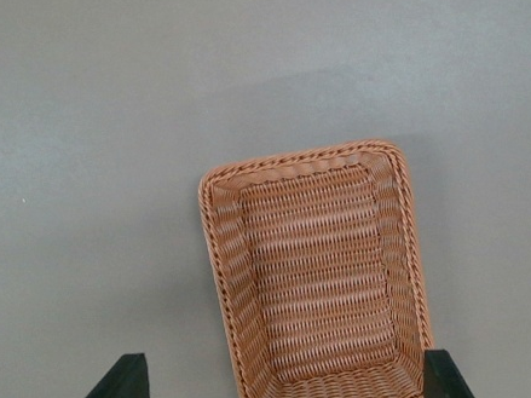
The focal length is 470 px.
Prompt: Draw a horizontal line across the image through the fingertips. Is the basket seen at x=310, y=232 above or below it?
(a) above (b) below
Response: a

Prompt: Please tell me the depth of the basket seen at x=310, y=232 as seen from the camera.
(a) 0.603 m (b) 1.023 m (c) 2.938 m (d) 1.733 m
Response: a

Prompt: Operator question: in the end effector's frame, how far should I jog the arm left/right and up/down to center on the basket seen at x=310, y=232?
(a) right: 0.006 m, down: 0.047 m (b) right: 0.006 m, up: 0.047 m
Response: a

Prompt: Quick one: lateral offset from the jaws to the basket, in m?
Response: Right: 0.006 m.

